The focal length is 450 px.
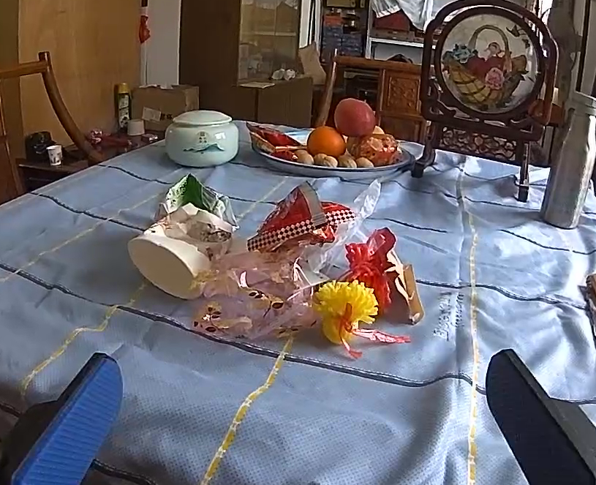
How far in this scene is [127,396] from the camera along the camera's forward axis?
0.904 feet

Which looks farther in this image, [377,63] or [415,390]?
[377,63]

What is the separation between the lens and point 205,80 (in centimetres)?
262.5

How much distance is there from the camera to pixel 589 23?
2030mm

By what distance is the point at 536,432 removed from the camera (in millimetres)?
83

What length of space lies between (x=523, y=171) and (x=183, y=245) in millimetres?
652

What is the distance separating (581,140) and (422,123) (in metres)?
0.926

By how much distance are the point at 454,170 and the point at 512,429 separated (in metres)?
0.846

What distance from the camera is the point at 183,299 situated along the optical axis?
0.407 metres

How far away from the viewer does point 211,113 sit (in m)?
0.804

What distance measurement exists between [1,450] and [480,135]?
86.0 cm

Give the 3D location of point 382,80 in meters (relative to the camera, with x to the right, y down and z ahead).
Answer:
(0.289, -0.559, 1.465)

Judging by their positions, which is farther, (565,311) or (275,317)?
(565,311)

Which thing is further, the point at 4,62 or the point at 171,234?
the point at 4,62

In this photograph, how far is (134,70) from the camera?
263.0 cm

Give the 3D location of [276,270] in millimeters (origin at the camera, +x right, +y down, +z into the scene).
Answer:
(-18, 22, 360)

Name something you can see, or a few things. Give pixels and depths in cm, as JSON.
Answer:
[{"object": "green wrapper", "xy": [194, 196], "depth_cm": 48.1}, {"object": "yellow-and-red ribbon flower", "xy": [347, 306], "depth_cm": 35.3}, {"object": "tipped white paper cup", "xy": [167, 265], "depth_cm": 39.5}, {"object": "red wrapper", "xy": [304, 222], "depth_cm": 35.8}]

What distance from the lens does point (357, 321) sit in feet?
1.164
